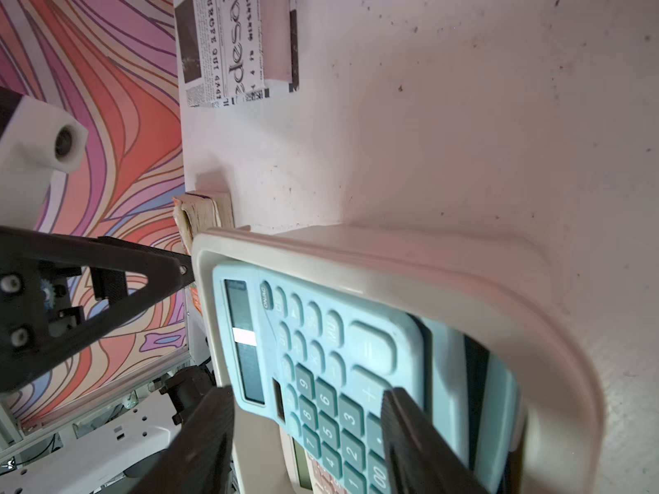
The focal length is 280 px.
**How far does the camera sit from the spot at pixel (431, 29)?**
About 19.5 centimeters.

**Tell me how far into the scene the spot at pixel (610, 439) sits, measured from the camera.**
About 18.5 centimeters.

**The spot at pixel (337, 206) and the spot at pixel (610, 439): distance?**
About 24.9 centimeters.

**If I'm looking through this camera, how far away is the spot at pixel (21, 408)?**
About 52.6 centimeters.

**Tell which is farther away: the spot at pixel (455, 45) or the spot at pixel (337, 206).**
The spot at pixel (337, 206).

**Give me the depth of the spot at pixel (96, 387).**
About 62.7 centimeters.

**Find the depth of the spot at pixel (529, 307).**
About 7.1 centimeters.

